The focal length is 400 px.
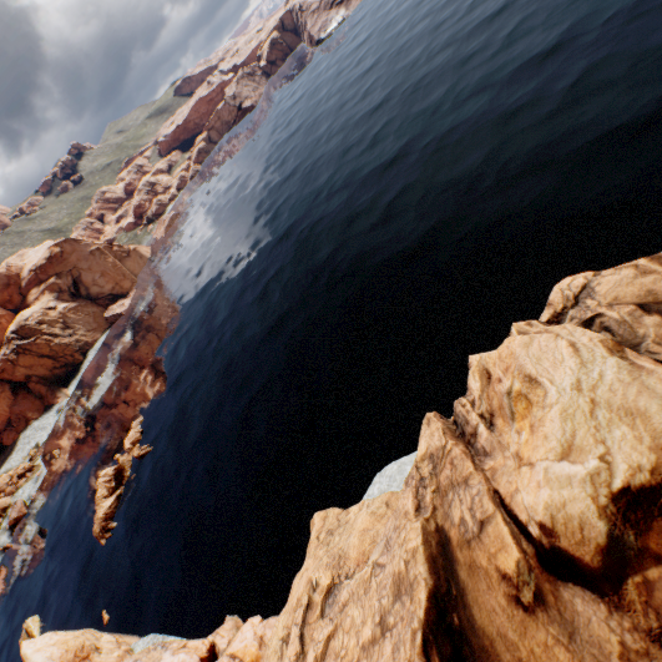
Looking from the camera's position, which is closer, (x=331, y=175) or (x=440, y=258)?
(x=440, y=258)

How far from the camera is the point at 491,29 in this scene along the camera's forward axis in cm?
5817

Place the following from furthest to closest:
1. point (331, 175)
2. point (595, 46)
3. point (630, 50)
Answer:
point (331, 175) > point (595, 46) > point (630, 50)

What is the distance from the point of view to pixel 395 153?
55.0 m

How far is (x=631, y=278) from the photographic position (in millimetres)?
13807

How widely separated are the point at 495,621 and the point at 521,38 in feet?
207

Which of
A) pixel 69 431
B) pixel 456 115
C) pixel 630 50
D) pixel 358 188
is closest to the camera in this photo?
pixel 630 50

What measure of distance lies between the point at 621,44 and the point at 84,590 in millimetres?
78794

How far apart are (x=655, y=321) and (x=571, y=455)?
555 centimetres

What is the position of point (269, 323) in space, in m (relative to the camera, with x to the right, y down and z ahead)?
(-7.91, -0.86, 50.57)

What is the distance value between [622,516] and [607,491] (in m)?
0.50

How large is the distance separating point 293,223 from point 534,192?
36.6 metres

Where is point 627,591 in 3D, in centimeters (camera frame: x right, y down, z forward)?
(583, 516, 788)

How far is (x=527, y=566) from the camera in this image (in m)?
9.19

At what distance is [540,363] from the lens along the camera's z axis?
10915 millimetres

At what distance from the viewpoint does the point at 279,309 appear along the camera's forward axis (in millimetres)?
51006

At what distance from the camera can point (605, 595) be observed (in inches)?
319

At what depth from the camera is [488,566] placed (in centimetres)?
1002

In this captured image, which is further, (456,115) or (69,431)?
(69,431)

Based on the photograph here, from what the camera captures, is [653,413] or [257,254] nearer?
[653,413]

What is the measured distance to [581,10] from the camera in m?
46.9

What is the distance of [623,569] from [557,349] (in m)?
5.13

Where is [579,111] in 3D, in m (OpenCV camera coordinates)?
(22.31, -19.75, 37.89)
